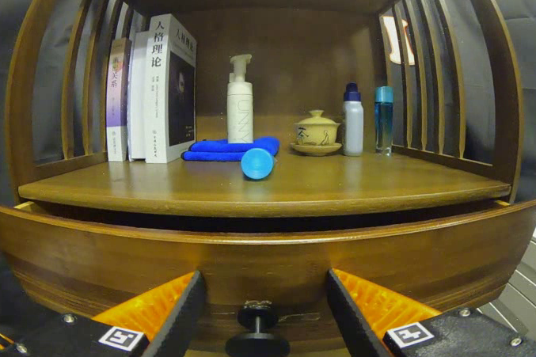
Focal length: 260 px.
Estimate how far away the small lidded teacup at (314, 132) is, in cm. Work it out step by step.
Real size ≈ 6.9 cm
Opposite edges: (295, 132), (337, 132)
Apparent size = 337 - 295 = 42 px
Depth = focal length × real size / apparent size = 260 × 6.9 / 42 = 42.7 cm
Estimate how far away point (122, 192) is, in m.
0.20
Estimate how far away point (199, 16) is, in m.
0.47
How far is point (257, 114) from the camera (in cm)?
51.6
